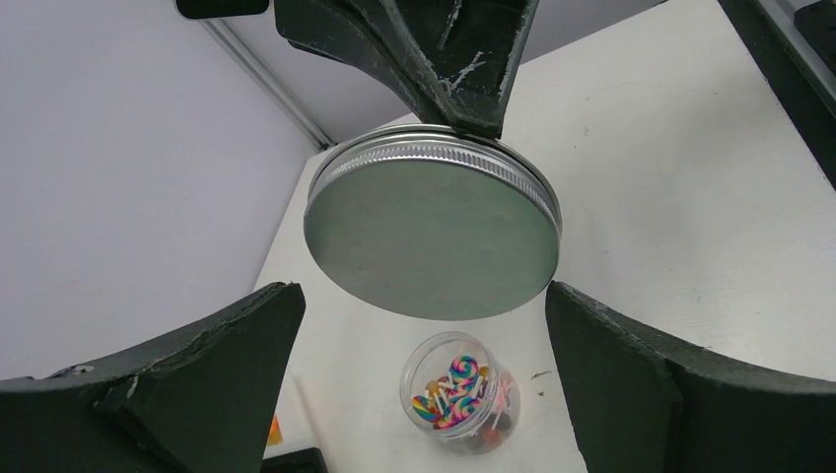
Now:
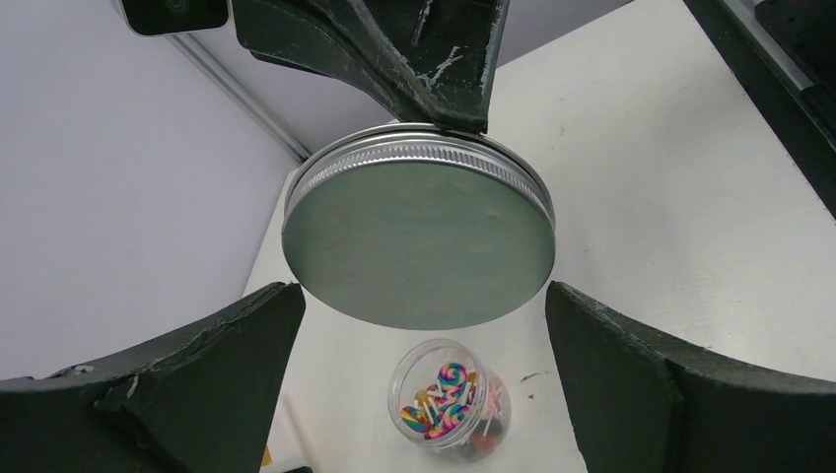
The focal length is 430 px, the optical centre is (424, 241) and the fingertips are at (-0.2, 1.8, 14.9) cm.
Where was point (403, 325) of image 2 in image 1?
[415, 314]
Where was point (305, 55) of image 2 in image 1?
[337, 48]
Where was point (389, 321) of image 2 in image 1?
[402, 309]
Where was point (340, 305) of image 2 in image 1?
[356, 290]
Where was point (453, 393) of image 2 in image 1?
[464, 386]
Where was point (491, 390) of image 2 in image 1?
[502, 385]
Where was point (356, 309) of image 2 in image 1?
[371, 295]
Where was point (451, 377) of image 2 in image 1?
[462, 370]
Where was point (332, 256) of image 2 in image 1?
[350, 244]
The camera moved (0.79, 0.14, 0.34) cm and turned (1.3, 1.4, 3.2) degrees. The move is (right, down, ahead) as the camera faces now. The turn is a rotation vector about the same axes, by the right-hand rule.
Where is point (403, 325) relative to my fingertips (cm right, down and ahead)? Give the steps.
Match in image 1: (415, 314)
Lens distortion: small
Corrected for the turn = (415, 314) rotated by (-1.3, -1.4, -3.2) degrees = (409, 325)
Shift in x = 409 - 403 = 6 px, too small to triangulate
Estimated depth ≈ 16.1 cm
Right of the camera = (x - centre x) * depth / focal length = (403 - 424) * 16.1 / 430 = -0.8 cm
Down from the camera = (y - centre y) * depth / focal length = (325 - 241) * 16.1 / 430 = 3.1 cm
Offset = (right, down, depth) - fingertips = (-0.8, 3.1, 16.1) - (-0.2, 1.8, 14.9) = (-0.6, 1.3, 1.2) cm
Is that point where the fingertips would close? maybe
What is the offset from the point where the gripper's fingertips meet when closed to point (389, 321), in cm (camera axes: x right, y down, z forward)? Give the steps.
Match in image 1: (402, 309)
Lens distortion: small
Corrected for the turn = (402, 309) rotated by (-1.3, -1.4, -3.2) degrees = (395, 321)
Shift in x = 395 - 389 = 6 px, too small to triangulate
Estimated depth ≈ 15.9 cm
Right of the camera = (x - centre x) * depth / focal length = (389 - 424) * 15.9 / 430 = -1.3 cm
Down from the camera = (y - centre y) * depth / focal length = (321 - 241) * 15.9 / 430 = 3.0 cm
Offset = (right, down, depth) - fingertips = (-1.3, 3.0, 15.9) - (-0.2, 1.8, 14.9) = (-1.1, 1.2, 1.0) cm
Is that point where the fingertips would close? maybe
